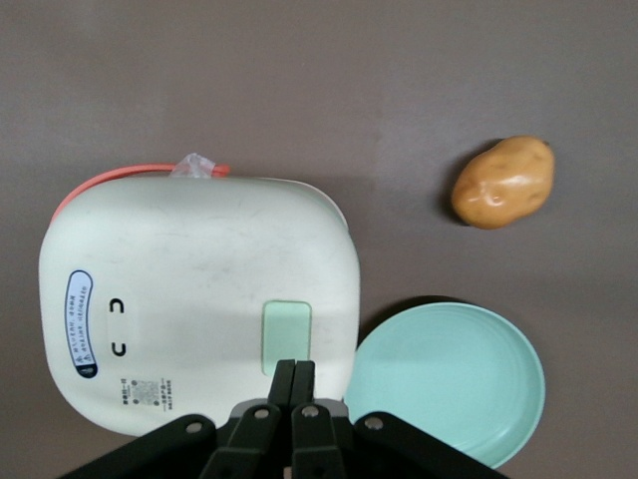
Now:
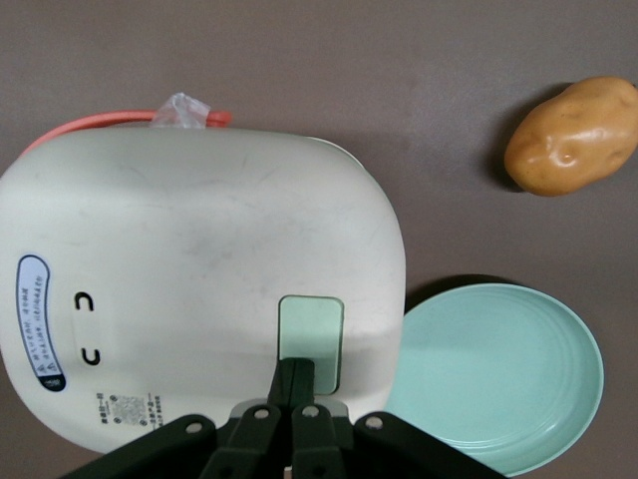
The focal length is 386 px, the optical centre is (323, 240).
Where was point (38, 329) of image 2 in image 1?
[79, 328]
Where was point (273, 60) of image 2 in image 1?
[263, 117]
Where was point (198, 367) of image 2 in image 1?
[202, 356]
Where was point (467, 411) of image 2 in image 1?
[431, 419]
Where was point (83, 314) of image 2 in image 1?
[115, 316]
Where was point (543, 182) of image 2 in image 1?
[480, 217]
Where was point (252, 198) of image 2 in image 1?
[245, 229]
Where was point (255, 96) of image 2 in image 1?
[247, 146]
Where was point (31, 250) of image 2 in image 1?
[80, 267]
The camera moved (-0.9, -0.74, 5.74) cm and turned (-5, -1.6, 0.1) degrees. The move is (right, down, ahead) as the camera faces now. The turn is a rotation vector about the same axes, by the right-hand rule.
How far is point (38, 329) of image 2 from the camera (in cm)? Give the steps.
Same point in image 1: (79, 328)
Lens distortion: small
With the camera's turn undone = (79, 328) rotated by (5, 1.6, -0.1) degrees = (98, 292)
Disparity in x = 98 - 38 = 60 px
Pixels from centre = 98 - 323 = -225 px
Depth = (focal length × move right - pixels from centre × move ahead) / disparity = (386 × (-0.9) - (-225) × 5.74) / 60 = (-347.4 - (-1291.5)) / 60 = 944.1 / 60 = 15.7 cm
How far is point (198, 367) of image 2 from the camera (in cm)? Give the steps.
Same point in image 1: (202, 356)
Lens distortion: small
With the camera's turn undone = (202, 356) rotated by (5, 1.6, -0.1) degrees = (216, 320)
Disparity in y = 320 - 367 = -47 px
Pixels from centre = 320 - 240 = 80 px
Depth = (focal length × move down - pixels from centre × move ahead) / disparity = (386 × (-0.74) - 80 × 5.74) / (-47) = (-285.64 - 459.2) / (-47) = -744.84 / (-47) = 15.8 cm
